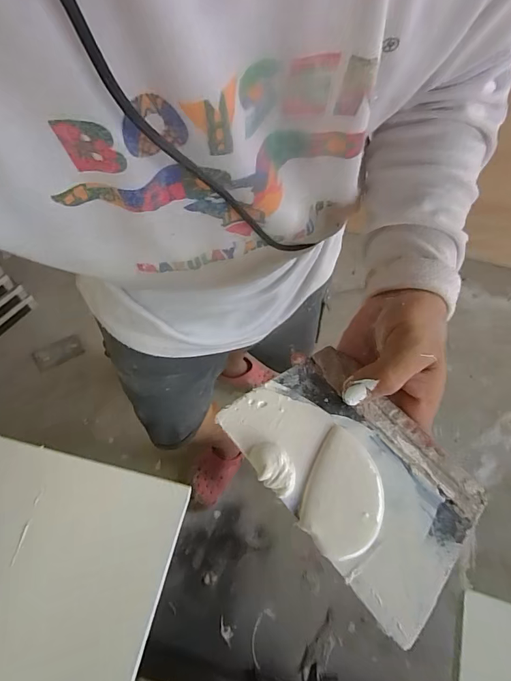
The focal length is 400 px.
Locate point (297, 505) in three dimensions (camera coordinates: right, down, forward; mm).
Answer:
(22, 86, 208)

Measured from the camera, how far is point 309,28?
189 millimetres

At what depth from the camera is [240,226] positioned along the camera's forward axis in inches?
12.09

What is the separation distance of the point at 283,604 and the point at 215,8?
3.813 ft

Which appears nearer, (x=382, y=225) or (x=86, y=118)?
(x=86, y=118)

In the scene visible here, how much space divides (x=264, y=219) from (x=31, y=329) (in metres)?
1.239

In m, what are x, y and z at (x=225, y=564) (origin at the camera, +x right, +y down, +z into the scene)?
(-0.078, 0.588, 1.045)

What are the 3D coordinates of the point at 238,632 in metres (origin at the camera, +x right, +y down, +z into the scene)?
(-0.041, 0.717, 0.975)

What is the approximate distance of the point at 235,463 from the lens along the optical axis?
1.102m

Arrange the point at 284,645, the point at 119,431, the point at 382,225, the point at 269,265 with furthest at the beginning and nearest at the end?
the point at 119,431, the point at 284,645, the point at 269,265, the point at 382,225

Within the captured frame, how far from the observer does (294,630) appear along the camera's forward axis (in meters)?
0.983

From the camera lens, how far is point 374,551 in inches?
7.91

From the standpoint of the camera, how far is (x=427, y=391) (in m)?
0.251

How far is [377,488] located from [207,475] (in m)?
0.953

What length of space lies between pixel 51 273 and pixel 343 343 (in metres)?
1.319

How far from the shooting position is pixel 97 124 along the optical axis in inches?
7.53

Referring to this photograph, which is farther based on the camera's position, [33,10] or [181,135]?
[181,135]

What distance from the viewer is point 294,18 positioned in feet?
0.599

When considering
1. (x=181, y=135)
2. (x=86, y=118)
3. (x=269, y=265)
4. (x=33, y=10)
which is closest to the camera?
(x=33, y=10)

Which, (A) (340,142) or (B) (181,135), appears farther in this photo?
(A) (340,142)

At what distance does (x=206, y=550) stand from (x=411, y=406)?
98.2 cm

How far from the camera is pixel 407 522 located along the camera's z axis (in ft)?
0.706

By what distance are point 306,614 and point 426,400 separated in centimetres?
98.8
